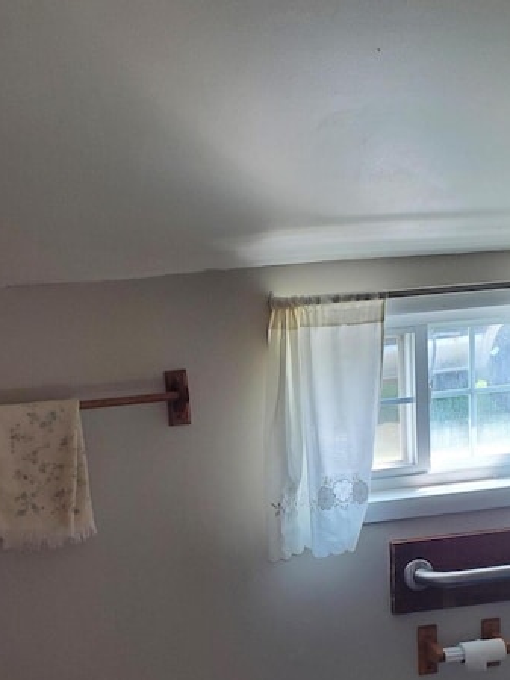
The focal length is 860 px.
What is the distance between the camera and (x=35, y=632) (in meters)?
1.86

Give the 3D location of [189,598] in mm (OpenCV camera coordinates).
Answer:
(-152, 606, 1948)

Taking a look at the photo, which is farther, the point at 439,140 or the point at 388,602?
the point at 388,602

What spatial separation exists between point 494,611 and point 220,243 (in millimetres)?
1162

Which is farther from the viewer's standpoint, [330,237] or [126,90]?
[330,237]

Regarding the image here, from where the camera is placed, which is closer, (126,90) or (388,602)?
(126,90)

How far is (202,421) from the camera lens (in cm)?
195

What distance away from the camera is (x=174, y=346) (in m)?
1.94

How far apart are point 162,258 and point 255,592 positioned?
81 centimetres

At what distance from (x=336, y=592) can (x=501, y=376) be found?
0.70 metres

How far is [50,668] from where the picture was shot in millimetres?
1871

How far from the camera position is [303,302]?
1.95 m

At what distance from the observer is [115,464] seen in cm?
190

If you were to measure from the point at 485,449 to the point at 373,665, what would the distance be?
62 cm

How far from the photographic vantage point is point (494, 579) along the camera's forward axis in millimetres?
2095

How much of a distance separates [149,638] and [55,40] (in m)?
1.29

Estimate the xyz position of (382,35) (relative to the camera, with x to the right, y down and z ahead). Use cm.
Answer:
(19, -46, 138)

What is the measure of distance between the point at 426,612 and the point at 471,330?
715mm

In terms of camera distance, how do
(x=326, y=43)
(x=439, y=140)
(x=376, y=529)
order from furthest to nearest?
(x=376, y=529)
(x=439, y=140)
(x=326, y=43)

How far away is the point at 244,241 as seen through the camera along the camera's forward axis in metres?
1.87

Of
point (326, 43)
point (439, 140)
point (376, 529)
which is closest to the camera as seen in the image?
point (326, 43)

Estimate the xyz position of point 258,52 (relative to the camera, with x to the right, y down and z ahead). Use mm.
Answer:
(4, -431, 1374)

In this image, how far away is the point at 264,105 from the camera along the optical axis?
149 cm
